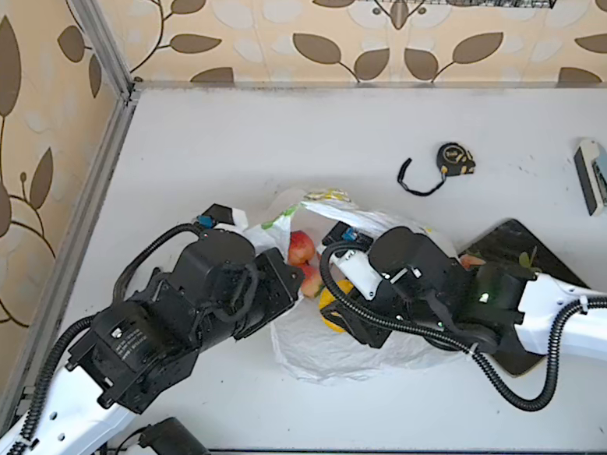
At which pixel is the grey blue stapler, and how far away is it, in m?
(596, 175), 1.042 m
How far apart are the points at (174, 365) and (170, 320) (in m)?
0.047
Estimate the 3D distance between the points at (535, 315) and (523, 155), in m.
0.613
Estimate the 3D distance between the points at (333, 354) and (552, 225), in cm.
45.0
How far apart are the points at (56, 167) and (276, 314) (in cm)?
61.5
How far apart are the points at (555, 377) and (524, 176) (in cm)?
61.7
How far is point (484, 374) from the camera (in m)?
0.542
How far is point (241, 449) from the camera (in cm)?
79.9
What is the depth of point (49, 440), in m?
0.444
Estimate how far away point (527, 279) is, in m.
0.563
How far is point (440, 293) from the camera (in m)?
0.580
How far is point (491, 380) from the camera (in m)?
0.537
